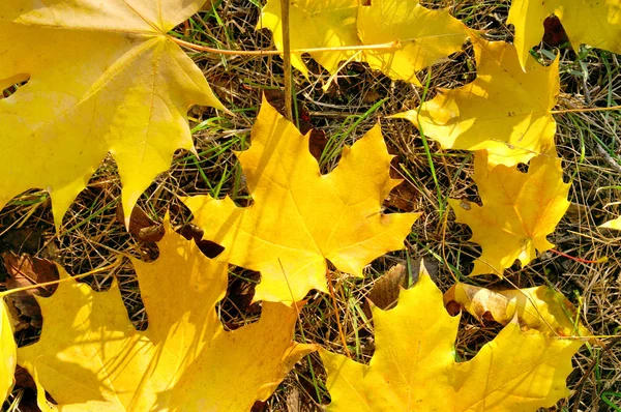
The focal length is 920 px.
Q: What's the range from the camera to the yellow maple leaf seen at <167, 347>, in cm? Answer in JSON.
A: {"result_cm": 43.3}
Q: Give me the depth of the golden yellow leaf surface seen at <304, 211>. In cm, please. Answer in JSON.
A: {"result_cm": 42.7}
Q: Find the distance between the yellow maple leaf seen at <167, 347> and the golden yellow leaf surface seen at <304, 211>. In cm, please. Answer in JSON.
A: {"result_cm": 9.1}
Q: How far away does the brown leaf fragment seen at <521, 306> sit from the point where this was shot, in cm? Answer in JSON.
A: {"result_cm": 47.2}
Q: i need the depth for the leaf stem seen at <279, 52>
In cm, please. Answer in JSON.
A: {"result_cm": 44.7}
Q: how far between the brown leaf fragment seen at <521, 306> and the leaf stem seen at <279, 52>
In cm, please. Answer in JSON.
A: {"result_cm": 17.7}
